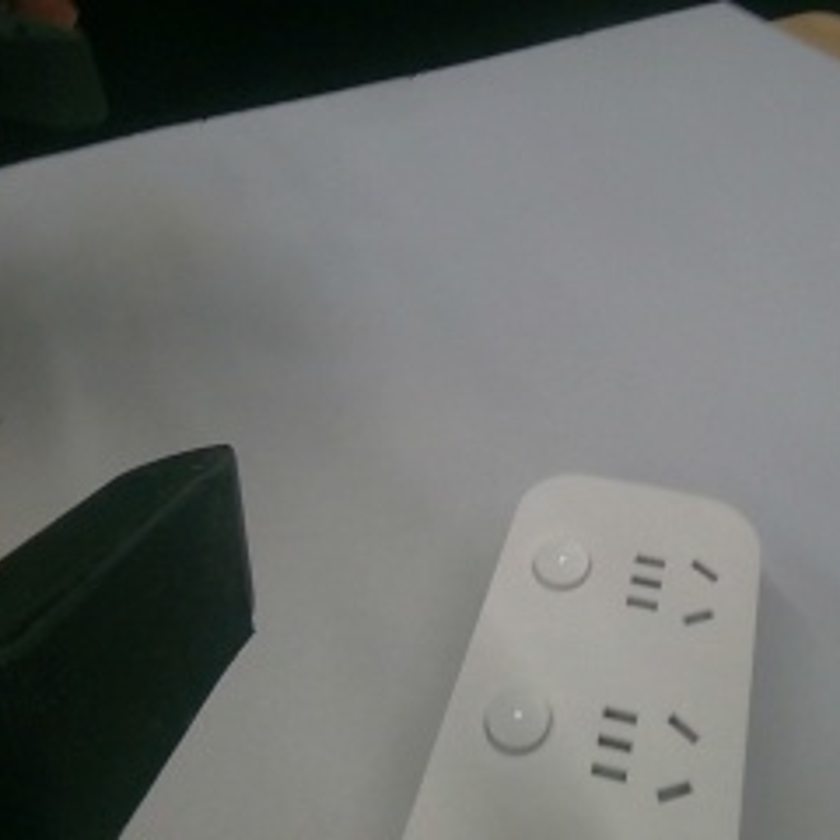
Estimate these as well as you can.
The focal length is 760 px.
The camera sees the power strip at pixel 589,747 at a depth of 16.8 centimetres.
The depth at the round button at pixel 516,712 is 17.2 centimetres.
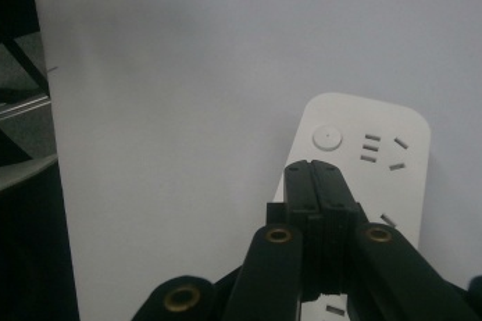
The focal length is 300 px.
The camera sees the round button at pixel 327,135 at a depth of 15.7 centimetres.
The depth at the power strip at pixel 363,135 is 15.8 centimetres.
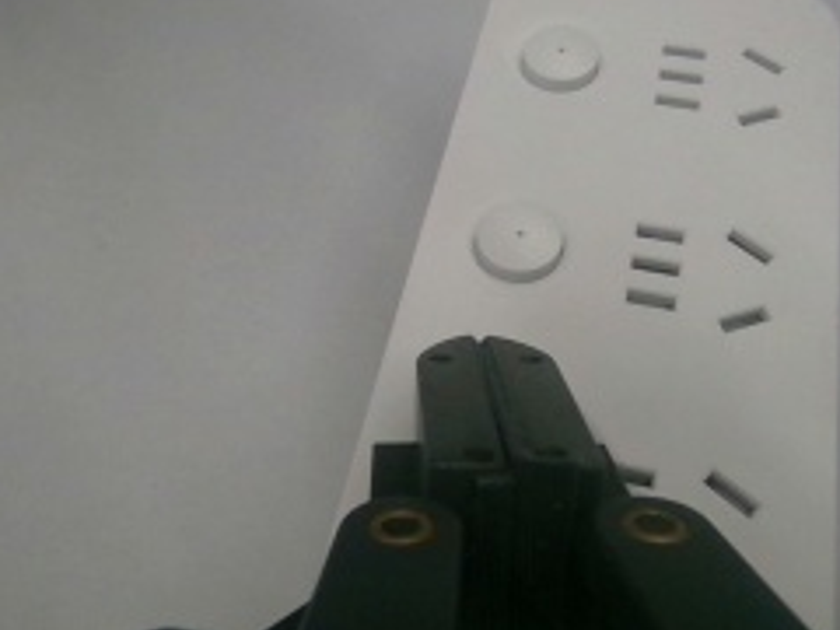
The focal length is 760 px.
The camera sees the power strip at pixel 628,243 at a depth of 12.5 centimetres.
The depth at the round button at pixel 516,239 is 12.4 centimetres.
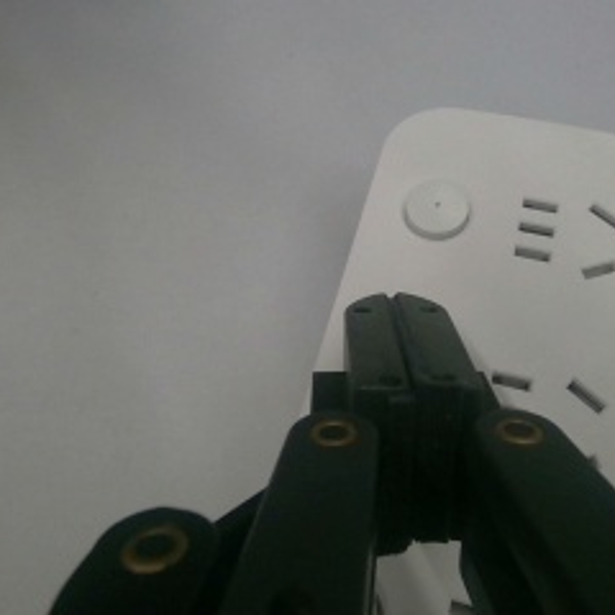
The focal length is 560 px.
The camera sees the round button at pixel 436,201 at a depth of 12.7 centimetres.
The depth at the power strip at pixel 513,229 is 12.4 centimetres.
